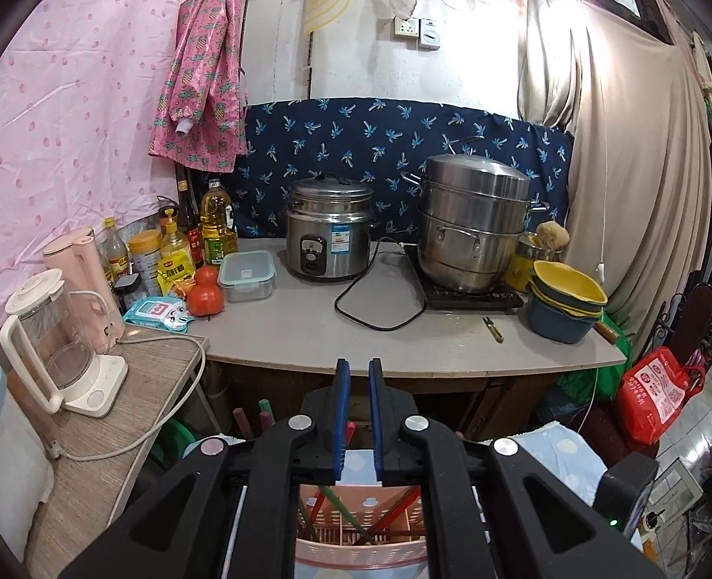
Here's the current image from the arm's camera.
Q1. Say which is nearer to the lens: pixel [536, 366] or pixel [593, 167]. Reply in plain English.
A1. Between pixel [593, 167] and pixel [536, 366], the nearer to the camera turns out to be pixel [536, 366].

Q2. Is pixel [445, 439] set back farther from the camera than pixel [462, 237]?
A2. no

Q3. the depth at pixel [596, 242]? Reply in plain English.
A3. The distance from the camera to pixel [596, 242] is 74 centimeters.

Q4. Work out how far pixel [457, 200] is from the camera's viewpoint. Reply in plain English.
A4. By my estimate, pixel [457, 200] is 59 centimeters from the camera.

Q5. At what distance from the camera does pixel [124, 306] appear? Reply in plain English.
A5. The depth of pixel [124, 306] is 55 centimeters.

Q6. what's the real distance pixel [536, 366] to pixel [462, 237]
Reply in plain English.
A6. A string stretched from pixel [536, 366] to pixel [462, 237] would measure 34 centimeters.

